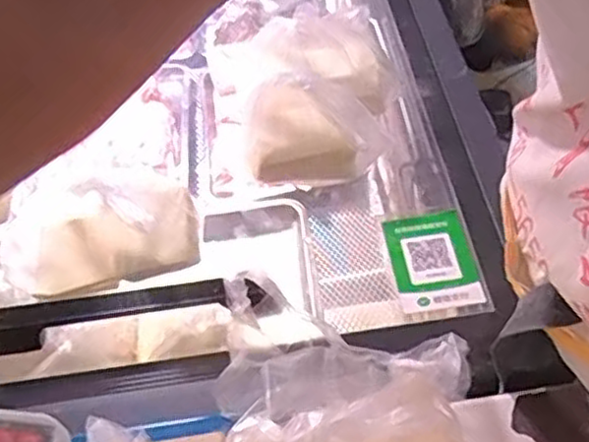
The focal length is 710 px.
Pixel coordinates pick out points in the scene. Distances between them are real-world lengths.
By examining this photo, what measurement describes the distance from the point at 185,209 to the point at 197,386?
20.9 centimetres

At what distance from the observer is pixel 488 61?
1.53 m

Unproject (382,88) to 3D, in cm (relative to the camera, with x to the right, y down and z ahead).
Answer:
(10.6, -15.9, 85.3)

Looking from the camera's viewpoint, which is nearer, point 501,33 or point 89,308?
point 89,308

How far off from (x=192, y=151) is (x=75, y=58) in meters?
0.99

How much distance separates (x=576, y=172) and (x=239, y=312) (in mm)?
297

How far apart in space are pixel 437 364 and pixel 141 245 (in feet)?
1.12

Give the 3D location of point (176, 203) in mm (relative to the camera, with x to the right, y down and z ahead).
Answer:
(-122, -18, 757)

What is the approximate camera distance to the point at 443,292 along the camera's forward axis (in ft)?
2.21

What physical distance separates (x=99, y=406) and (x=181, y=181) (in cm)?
71.6

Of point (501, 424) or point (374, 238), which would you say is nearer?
point (501, 424)

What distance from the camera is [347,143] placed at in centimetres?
76.1

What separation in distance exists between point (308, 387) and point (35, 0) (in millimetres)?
316

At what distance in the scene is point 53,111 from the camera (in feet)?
1.07

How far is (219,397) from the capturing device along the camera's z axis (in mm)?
589

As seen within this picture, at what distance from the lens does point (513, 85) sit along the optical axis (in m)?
1.38

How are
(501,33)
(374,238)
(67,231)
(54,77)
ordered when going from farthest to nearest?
(501,33), (374,238), (67,231), (54,77)

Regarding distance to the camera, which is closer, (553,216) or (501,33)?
(553,216)

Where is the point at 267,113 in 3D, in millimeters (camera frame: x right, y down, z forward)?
(-27, -114, 770)

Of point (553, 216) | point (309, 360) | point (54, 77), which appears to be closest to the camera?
point (54, 77)

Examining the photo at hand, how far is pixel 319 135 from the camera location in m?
0.77

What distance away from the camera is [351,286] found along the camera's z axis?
1.12m

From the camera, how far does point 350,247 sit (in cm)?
115.0
